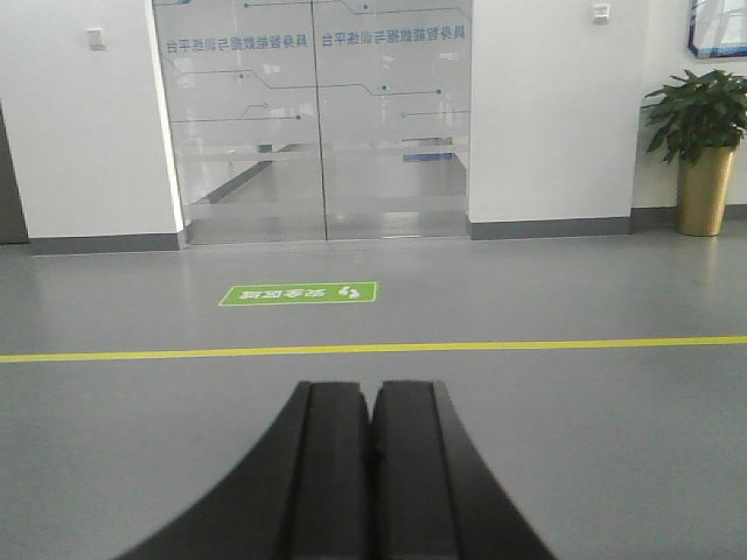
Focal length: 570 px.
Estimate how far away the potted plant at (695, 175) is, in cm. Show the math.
True span ≈ 89.0 cm
Edges: (695, 75), (695, 235)
Span in pixels = 235 - 75 = 160 px
Depth = focal length * true span / span in pixels = 570 * 89.0 / 160 = 317.1 cm
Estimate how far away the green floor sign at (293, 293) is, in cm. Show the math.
True span ≈ 73.0 cm
Edges: (225, 296), (377, 291)
Span in pixels = sqrt((377 - 225)^2 + (296 - 291)^2) = 152 px
Depth = focal length * true span / span in pixels = 570 * 73.0 / 152 = 273.8 cm
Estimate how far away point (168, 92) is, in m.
3.33
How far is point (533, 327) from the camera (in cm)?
226.9
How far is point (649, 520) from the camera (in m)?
1.30
